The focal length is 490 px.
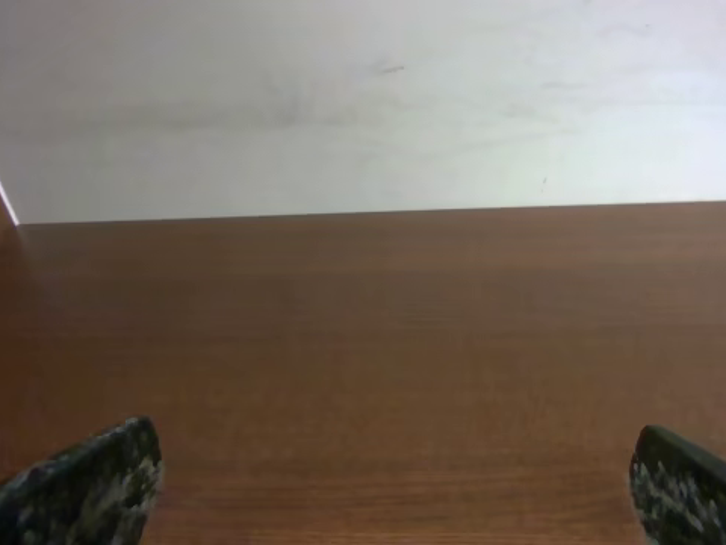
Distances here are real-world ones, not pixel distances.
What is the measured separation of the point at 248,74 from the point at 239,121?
0.185 feet

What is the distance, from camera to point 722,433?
285 mm

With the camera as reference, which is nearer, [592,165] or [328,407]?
[328,407]

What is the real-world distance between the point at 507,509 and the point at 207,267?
400 mm

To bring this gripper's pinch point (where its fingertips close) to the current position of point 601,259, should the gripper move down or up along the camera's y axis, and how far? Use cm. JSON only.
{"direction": "up", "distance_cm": 4.7}

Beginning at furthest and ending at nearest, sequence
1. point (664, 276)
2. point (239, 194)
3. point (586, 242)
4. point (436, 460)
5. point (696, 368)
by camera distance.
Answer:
point (239, 194)
point (586, 242)
point (664, 276)
point (696, 368)
point (436, 460)

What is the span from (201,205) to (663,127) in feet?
1.89

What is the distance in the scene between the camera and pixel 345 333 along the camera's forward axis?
1.369ft

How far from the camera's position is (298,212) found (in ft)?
2.14

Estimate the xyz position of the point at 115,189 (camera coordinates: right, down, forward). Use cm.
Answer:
(-32.1, -10.8, 66.7)

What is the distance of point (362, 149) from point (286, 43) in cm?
14.2

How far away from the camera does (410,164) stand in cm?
60.0

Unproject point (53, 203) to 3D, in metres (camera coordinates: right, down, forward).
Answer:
(-0.412, -0.092, 0.689)

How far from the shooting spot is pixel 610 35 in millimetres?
503

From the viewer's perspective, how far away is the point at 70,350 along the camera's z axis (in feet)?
1.44

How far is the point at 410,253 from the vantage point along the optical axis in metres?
0.53

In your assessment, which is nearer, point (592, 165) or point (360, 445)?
point (360, 445)

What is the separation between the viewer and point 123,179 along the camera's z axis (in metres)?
0.66

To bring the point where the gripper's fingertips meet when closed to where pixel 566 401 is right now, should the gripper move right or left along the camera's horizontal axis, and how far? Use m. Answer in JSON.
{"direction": "right", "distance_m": 0.131}

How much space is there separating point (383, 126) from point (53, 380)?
41.2 centimetres

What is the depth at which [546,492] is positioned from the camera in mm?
267

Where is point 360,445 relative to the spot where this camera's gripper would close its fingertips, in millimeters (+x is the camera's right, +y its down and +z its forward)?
(-8, 76, 218)

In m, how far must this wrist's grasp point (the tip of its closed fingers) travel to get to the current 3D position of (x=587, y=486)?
0.23

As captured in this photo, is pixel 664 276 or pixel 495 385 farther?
pixel 664 276

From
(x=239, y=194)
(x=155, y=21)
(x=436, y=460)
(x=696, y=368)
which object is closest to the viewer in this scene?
(x=436, y=460)

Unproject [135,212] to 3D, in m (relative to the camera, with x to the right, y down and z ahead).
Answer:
(-0.302, -0.080, 0.682)

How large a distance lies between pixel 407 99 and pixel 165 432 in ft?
1.38
